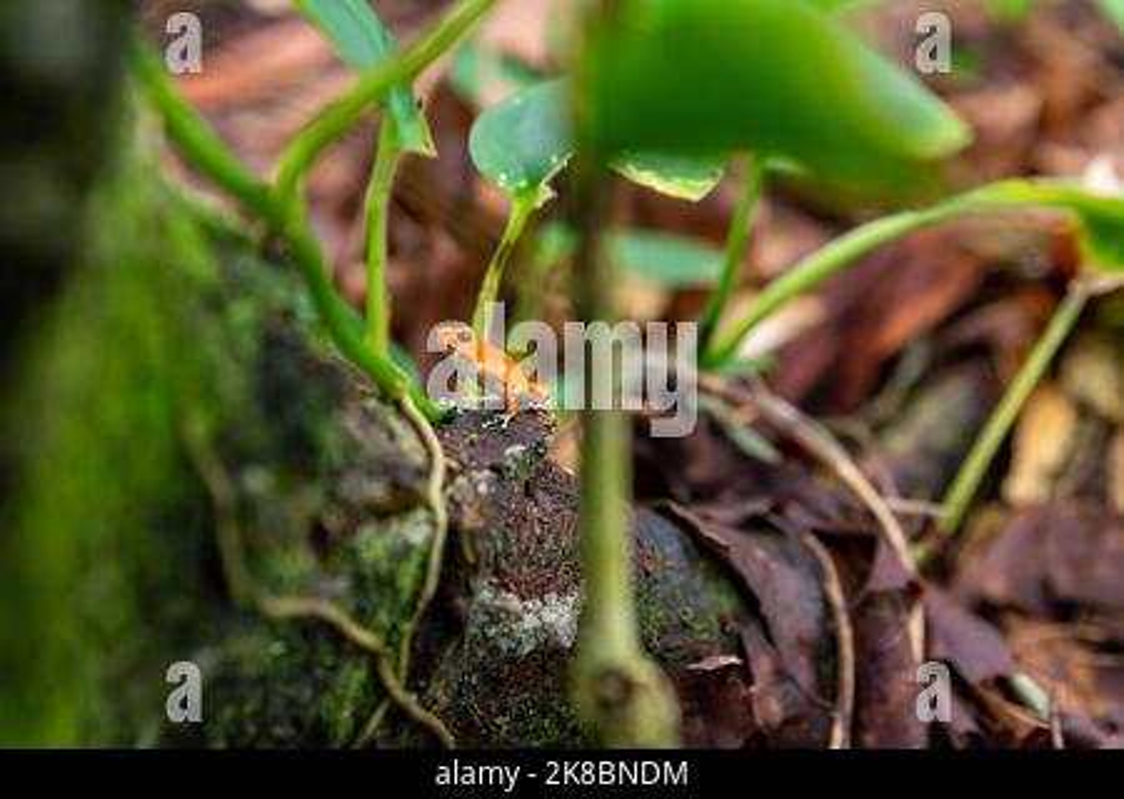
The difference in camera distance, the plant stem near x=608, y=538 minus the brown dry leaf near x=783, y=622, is -0.128 m.
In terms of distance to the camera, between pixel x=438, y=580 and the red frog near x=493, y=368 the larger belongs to the red frog near x=493, y=368.
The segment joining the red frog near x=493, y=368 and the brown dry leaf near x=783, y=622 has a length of 0.077 m.
